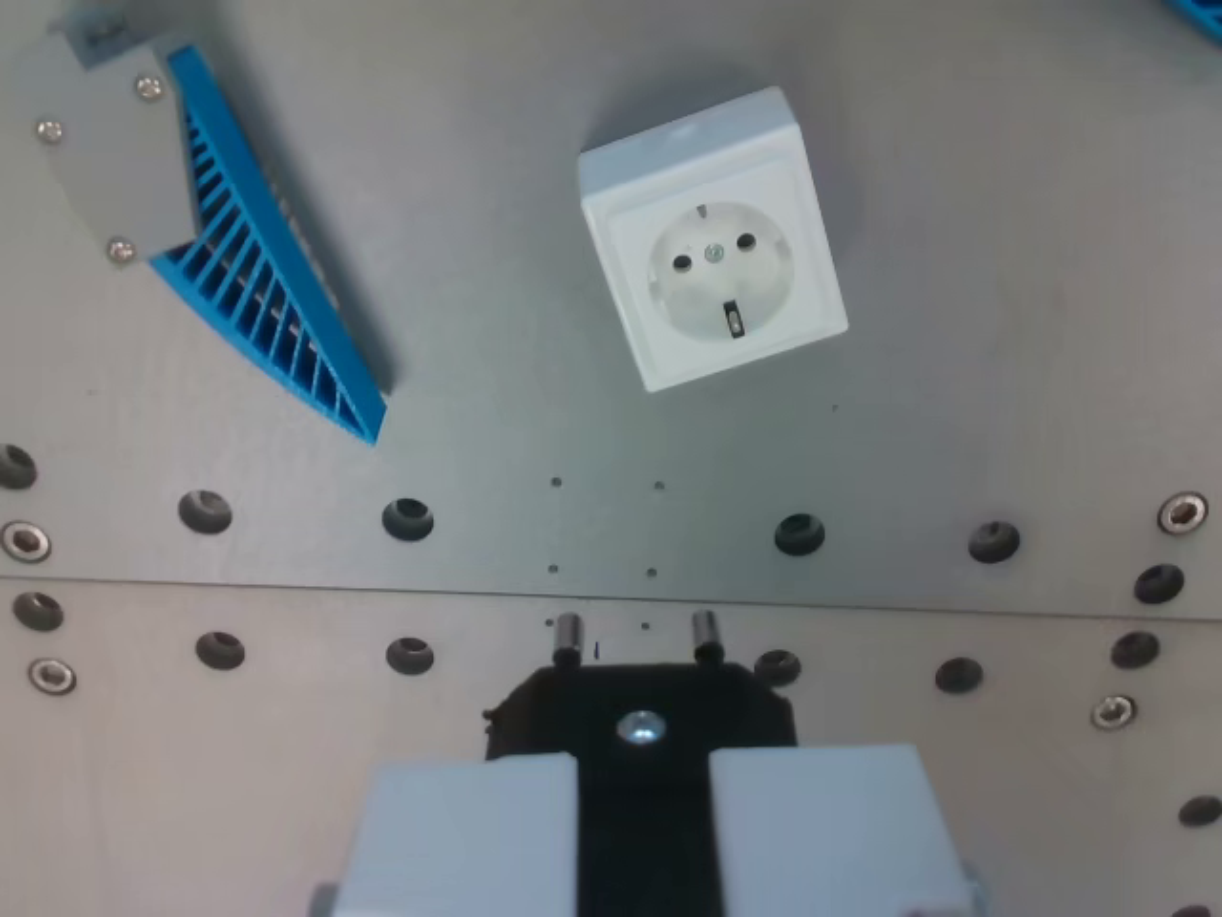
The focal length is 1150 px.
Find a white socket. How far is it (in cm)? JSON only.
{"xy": [701, 205], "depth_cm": 30.8}
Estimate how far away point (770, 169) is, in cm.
30.6
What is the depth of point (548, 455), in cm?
39.9
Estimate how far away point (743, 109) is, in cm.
33.1
